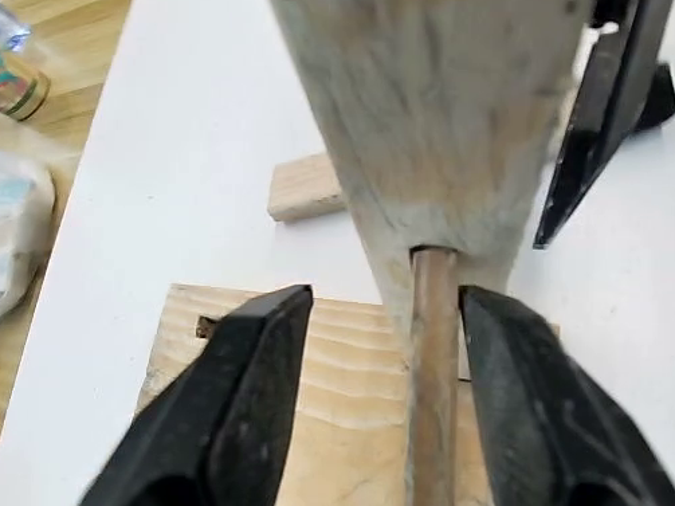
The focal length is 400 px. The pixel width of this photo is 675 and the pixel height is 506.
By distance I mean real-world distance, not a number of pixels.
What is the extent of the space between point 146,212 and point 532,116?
336mm

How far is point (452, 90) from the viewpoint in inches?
2.59

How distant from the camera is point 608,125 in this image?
0.414 ft

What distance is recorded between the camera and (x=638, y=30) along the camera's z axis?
117 millimetres

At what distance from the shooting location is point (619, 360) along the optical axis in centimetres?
18.5

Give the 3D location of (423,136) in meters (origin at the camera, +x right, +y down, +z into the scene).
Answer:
(0.016, -0.021, 0.073)

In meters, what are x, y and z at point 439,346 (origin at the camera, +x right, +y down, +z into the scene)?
(0.024, 0.022, 0.093)

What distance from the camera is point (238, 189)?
31.3 centimetres

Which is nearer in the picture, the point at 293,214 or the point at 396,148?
the point at 396,148

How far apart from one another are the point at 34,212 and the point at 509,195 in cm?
43.9

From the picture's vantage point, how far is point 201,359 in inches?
2.69

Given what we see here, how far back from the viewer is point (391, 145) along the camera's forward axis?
74mm

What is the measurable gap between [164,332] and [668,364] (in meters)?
0.284

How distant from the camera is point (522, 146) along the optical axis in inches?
3.02

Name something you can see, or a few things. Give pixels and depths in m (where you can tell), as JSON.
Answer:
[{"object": "standing leg", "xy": [430, 66]}, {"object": "thin crossbar", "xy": [432, 414], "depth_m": 0.089}]

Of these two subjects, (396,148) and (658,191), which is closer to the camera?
(396,148)

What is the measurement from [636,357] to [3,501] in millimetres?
431

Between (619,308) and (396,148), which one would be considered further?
(619,308)
